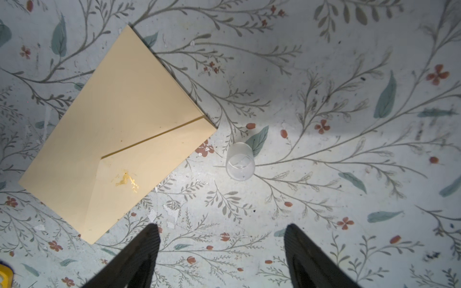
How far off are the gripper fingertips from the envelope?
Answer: approx. 5.2 inches
